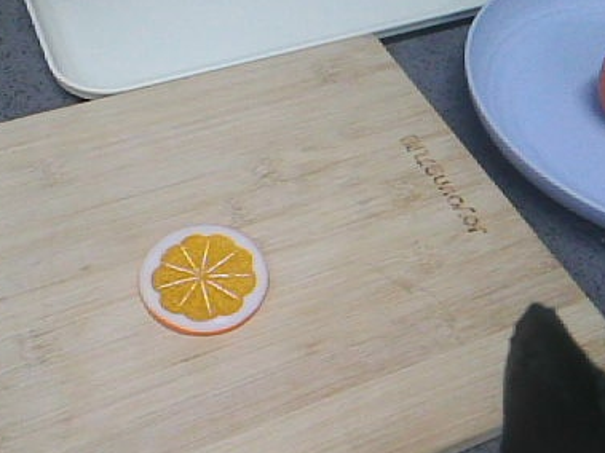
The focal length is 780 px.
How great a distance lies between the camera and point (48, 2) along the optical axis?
48.7cm

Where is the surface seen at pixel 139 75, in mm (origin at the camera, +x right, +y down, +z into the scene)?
(-95, -88, 450)

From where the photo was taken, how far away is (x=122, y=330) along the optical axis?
1.084ft

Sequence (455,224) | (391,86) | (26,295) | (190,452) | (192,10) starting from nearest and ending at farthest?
1. (190,452)
2. (26,295)
3. (455,224)
4. (391,86)
5. (192,10)

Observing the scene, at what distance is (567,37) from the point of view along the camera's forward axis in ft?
1.595

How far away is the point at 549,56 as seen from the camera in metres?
0.476

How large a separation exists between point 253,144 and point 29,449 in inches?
7.37

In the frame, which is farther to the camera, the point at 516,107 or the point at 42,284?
the point at 516,107

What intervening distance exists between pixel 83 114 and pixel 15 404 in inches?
6.53

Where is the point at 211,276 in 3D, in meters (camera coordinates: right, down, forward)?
(-0.041, 0.023, 0.348)

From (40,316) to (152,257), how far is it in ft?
0.179

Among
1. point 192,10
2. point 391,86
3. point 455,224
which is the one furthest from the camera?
point 192,10

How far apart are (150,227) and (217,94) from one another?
9.8 cm

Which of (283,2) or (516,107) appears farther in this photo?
(283,2)

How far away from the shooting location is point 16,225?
1.179ft

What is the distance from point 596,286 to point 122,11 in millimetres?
318

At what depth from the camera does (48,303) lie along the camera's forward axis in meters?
0.335

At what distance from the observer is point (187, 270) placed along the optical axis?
13.71 inches

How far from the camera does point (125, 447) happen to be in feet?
0.981

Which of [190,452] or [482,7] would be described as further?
[482,7]

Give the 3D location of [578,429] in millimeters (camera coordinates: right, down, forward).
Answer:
(30, 22, 89)

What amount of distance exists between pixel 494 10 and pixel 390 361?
0.788 ft

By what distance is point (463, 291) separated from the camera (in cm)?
35.9
